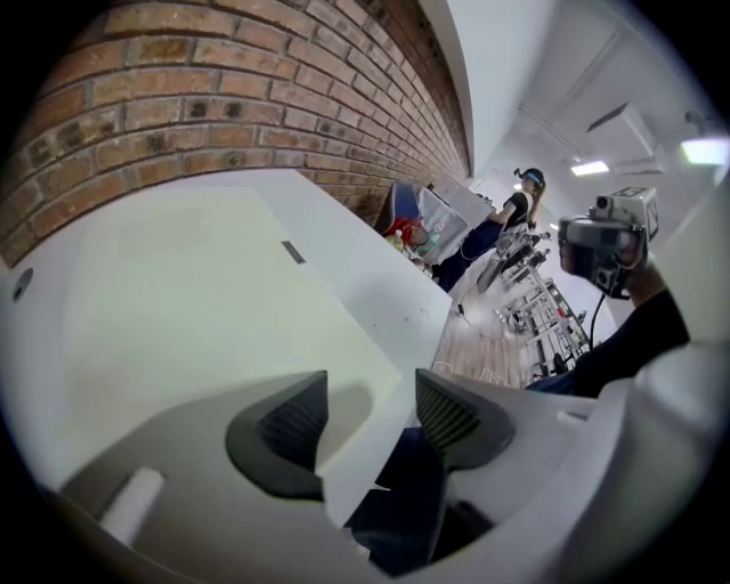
**From the camera, how far is pixel 397,363 in inches?**
8.6 inches

**Depth to pixel 264,152, please. In inches, please.**
13.4 inches

**distance camera pixel 371,221
In inches, please.**
49.7 inches

**Depth of pixel 503,291 from the viewer in inches?**
119.2 inches

**Quick one: depth of pixel 353,232 in inches?**
14.3 inches

**Pixel 346,149 — depth in inches?**
21.5 inches

**What's the range from the camera to pixel 461,299 in inches?**
82.0 inches

**Distance from pixel 371,221 to pixel 353,232 in inches?**
38.7 inches

